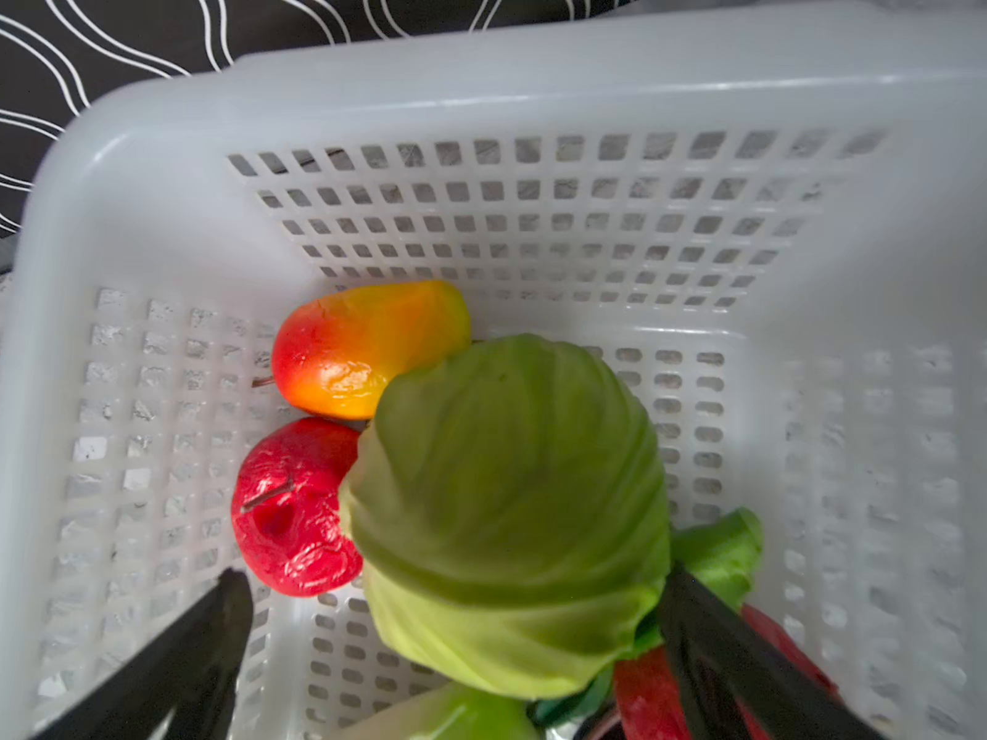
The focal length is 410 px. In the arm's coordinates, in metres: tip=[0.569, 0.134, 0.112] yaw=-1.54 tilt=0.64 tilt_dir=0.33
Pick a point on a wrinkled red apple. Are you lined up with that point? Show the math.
Wrinkled red apple: at (289, 513)
Where the gripper would land if lowered vertically: (455, 589)
Offset right in the picture ≈ -0.066 m
Offset up in the picture ≈ 0.007 m
Picture right, in the arm's axes = (cos(yaw), sin(yaw)) = (cos(-1.54), sin(-1.54)) = (0.031, -1.000)
Picture up, in the arm's axes = (-sin(yaw), cos(yaw)) = (1.000, 0.031)
Move = offset right × picture right + offset up × picture up = -0.066 × (0.031, -1.000) + 0.007 × (1.000, 0.031) = (0.005, 0.066) m
New position = tip + move = (0.569, 0.134) + (0.005, 0.066) = (0.574, 0.200) m
Distance to move = √(0.005² + 0.066²) = 0.066 m
Lined up (within 0.02 m)? 0.066 ≥ 0.02, so no
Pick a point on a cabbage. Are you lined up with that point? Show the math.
Cabbage: at (508, 488)
Where the gripper would land if lowered vertically: (455, 589)
Offset right in the picture ≈ 0.013 m
Offset up in the picture ≈ 0.022 m
Picture right, in the arm's axes = (cos(yaw), sin(yaw)) = (cos(-1.54), sin(-1.54)) = (0.031, -1.000)
Picture up, in the arm's axes = (-sin(yaw), cos(yaw)) = (1.000, 0.031)
Move = offset right × picture right + offset up × picture up = 0.013 × (0.031, -1.000) + 0.022 × (1.000, 0.031) = (0.022, -0.012) m
New position = tip + move = (0.569, 0.134) + (0.022, -0.012) = (0.591, 0.122) m
Distance to move = √(0.022² + (-0.012)²) = 0.025 m
Lined up (within 0.02 m)? 0.025 ≥ 0.02, so no
